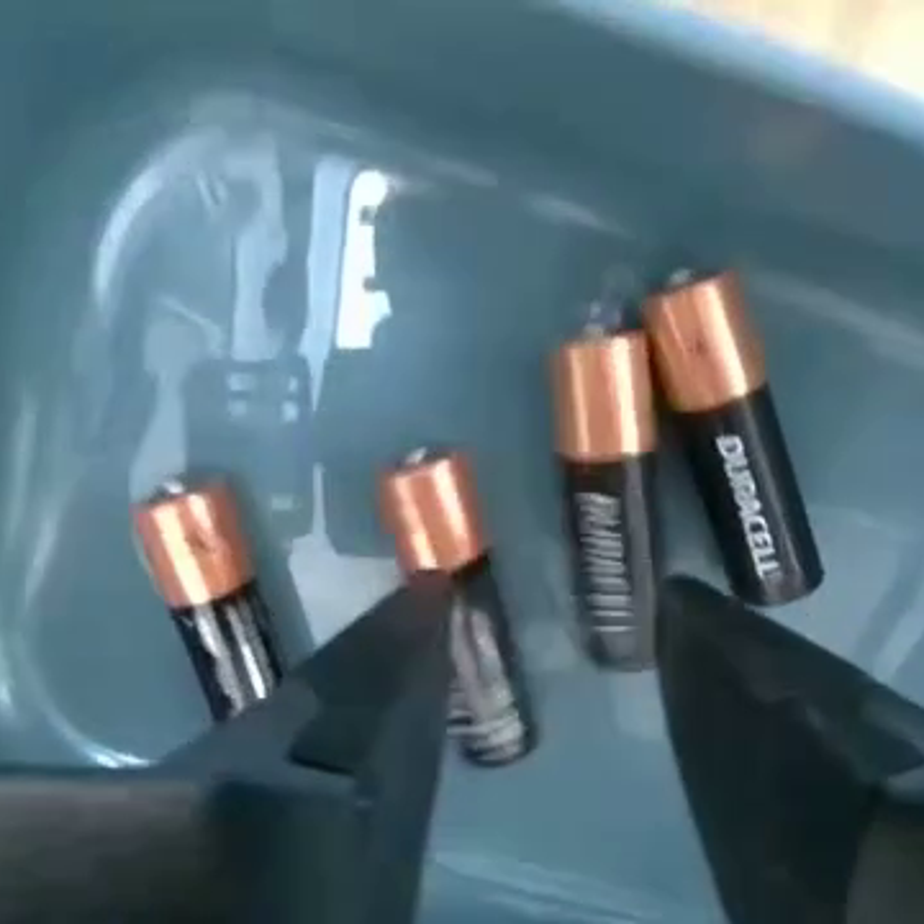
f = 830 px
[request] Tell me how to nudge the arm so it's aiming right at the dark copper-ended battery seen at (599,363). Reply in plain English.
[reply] Needs 0.005 m right and 0.032 m up to point at the dark copper-ended battery seen at (599,363).
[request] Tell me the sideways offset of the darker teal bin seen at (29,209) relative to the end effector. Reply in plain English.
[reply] It's 0.067 m left.
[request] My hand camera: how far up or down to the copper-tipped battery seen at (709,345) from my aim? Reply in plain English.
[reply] I'd say 0.034 m up.
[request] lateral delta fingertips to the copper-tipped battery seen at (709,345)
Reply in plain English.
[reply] For the copper-tipped battery seen at (709,345): 0.019 m right.
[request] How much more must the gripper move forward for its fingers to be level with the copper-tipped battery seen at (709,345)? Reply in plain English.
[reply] 0.011 m from the fingertips.
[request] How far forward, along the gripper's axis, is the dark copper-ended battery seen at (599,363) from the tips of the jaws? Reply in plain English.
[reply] 0.010 m from the fingertips.
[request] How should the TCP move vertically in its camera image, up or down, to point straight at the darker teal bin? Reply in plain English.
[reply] Shift up.
